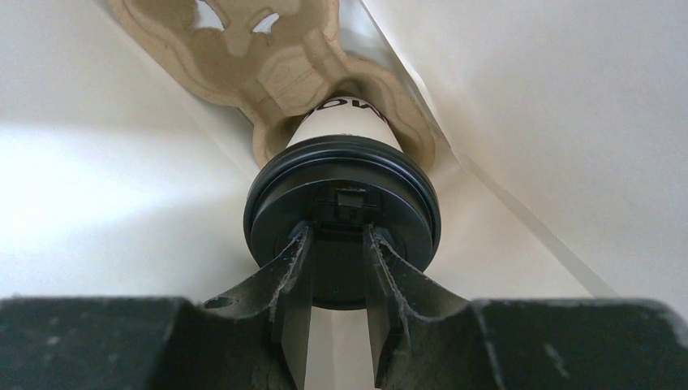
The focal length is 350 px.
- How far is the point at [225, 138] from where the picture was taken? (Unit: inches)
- 9.8 in.
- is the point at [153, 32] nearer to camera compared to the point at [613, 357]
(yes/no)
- No.
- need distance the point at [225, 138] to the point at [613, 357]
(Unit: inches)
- 9.9 in.
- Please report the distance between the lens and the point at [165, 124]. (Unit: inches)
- 9.1 in.
